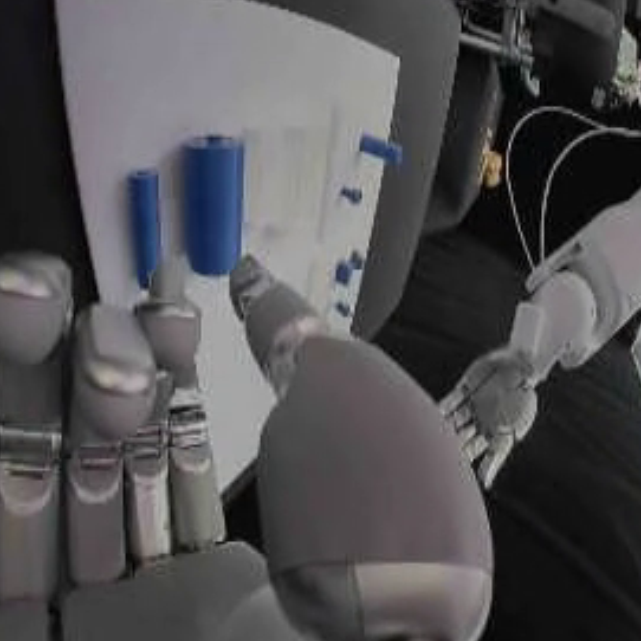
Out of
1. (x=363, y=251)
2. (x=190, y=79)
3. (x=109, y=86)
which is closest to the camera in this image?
(x=109, y=86)

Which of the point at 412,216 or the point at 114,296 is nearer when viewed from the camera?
the point at 114,296

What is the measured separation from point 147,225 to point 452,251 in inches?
105.18

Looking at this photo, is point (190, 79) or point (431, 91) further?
point (431, 91)

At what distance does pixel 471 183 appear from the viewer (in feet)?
4.900

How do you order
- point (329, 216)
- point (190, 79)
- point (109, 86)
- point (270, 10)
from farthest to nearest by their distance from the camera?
point (329, 216), point (270, 10), point (190, 79), point (109, 86)

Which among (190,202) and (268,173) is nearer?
(190,202)

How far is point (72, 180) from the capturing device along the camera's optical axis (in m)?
0.108

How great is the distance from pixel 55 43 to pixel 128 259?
0.307 feet

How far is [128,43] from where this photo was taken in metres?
0.106

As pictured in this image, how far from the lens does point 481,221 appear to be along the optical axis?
2.941 metres

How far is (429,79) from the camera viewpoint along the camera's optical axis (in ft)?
1.626

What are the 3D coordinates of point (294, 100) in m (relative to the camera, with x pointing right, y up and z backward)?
(-0.012, 0.129, -0.218)

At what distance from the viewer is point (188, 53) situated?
0.439ft

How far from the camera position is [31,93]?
0.079m

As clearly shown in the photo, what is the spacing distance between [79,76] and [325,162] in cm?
21.1

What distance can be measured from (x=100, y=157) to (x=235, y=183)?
2.60 inches

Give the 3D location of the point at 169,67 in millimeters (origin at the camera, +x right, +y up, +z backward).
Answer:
(-66, 103, -128)

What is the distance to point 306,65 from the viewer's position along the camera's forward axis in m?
0.215

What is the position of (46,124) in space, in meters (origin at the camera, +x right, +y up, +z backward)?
(-0.105, 0.071, -0.089)

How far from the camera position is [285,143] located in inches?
8.78

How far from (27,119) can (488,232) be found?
3385 mm

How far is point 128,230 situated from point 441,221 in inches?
58.53
